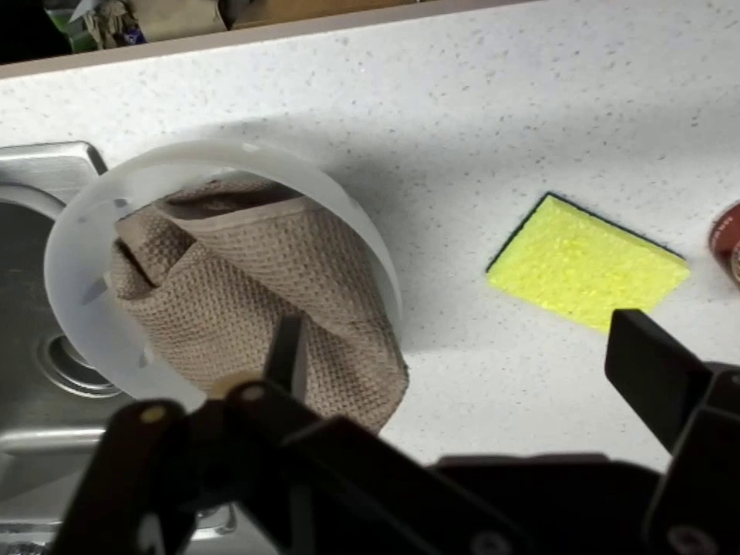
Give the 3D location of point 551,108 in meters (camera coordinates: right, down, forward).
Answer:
(0.101, -0.094, 0.319)

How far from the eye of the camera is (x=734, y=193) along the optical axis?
0.348m

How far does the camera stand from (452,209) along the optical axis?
14.30 inches

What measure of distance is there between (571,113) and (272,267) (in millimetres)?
187

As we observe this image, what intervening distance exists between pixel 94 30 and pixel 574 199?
0.728 meters

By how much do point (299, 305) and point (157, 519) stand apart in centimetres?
22.7

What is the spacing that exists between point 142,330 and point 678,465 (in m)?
0.363

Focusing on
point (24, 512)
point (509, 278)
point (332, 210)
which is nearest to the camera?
point (332, 210)

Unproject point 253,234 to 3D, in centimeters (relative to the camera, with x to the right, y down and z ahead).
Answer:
(-6.0, -2.2, 29.0)

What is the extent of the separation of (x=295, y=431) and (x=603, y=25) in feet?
0.916

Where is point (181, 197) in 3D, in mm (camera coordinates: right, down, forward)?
(-104, -44, 310)

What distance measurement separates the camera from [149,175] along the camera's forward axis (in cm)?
30.4

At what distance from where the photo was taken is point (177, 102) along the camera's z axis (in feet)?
1.064

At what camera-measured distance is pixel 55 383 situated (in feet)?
2.261

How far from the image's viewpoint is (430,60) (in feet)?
0.999

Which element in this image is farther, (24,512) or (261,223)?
(24,512)

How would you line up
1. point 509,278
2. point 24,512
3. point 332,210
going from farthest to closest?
point 24,512
point 509,278
point 332,210

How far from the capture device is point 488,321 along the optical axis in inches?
16.64

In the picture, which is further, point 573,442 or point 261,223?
point 573,442

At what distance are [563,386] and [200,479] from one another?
0.401 metres

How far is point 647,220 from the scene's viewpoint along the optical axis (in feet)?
1.190

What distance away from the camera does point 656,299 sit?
0.390 meters

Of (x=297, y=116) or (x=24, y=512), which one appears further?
(x=24, y=512)
